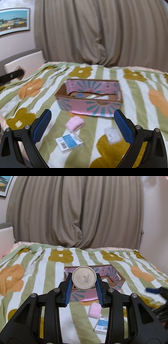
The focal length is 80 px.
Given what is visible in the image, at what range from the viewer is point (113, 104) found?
295mm

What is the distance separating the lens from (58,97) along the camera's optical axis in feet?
1.170

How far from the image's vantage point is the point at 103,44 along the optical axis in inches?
32.93

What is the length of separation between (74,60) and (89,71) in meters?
0.359

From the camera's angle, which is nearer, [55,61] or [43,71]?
[43,71]

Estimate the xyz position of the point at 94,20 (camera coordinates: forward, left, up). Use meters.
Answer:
(0.690, -0.129, 0.726)

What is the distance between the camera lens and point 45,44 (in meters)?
1.001

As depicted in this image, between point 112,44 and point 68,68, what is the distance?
1.958 feet

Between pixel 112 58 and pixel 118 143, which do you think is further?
pixel 112 58

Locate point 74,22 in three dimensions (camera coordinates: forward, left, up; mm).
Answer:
(776, 107, 770)

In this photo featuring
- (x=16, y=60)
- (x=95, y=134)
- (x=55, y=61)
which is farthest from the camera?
(x=55, y=61)

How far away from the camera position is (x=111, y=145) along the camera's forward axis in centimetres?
20.6

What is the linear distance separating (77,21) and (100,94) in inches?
36.63

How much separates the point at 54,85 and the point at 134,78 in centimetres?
68.8

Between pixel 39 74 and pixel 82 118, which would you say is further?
pixel 39 74

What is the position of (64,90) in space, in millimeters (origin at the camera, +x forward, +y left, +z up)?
(457, 111, -37)

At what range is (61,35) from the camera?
912mm

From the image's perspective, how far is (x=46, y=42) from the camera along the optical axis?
1.012 meters

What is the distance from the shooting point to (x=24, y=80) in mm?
644

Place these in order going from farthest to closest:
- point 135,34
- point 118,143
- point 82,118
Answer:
point 135,34 → point 82,118 → point 118,143

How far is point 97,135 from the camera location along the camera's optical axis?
10.35 inches

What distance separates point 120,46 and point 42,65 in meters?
1.013

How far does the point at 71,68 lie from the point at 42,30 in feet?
2.662
